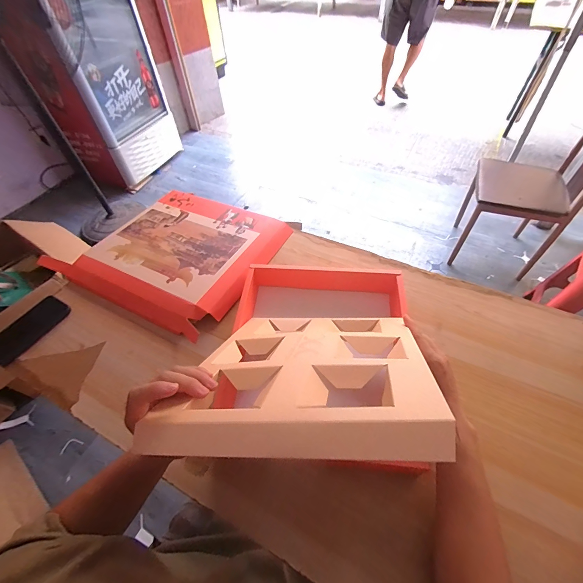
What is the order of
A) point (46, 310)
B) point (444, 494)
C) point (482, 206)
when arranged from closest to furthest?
point (444, 494)
point (46, 310)
point (482, 206)

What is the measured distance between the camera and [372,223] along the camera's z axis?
2.006m

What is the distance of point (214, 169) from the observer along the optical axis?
2514mm

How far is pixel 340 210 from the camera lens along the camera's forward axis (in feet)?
6.831

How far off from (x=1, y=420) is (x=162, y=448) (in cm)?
165.1

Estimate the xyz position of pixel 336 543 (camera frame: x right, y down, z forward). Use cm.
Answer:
(6.3, 35.4, 42.5)

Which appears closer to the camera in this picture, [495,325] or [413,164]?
[495,325]

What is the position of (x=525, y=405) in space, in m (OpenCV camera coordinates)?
(0.403, 0.197, 0.521)

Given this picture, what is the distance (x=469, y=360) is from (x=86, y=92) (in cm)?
224.4

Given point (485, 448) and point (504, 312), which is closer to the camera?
point (485, 448)

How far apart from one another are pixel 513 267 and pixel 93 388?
80.78 inches

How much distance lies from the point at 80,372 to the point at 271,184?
2.045 meters

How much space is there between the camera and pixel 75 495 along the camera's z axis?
0.414 m

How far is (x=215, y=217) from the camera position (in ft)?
2.781

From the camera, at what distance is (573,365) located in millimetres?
549

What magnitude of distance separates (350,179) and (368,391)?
89.62 inches

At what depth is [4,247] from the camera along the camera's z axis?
125.5 centimetres

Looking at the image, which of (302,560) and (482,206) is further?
(482,206)

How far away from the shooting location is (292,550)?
1.402 feet

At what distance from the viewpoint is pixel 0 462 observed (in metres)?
1.117

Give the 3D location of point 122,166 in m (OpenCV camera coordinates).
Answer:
(-1.216, -0.904, 2.180)

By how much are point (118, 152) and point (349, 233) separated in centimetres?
167.3

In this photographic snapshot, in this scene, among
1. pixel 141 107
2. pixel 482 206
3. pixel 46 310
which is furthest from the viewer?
pixel 141 107
